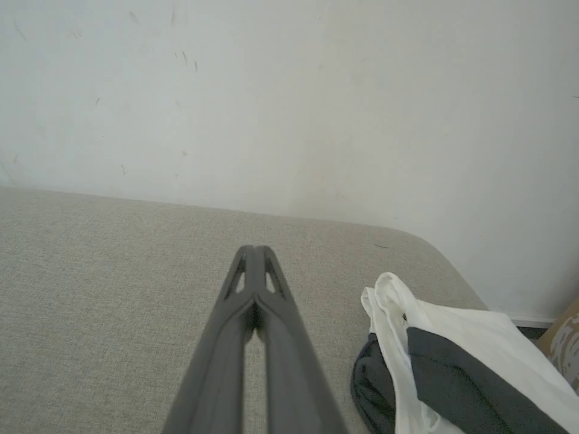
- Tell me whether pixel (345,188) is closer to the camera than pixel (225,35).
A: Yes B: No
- B
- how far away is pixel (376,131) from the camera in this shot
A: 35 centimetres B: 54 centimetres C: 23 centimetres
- B
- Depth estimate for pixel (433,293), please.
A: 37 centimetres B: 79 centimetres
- A
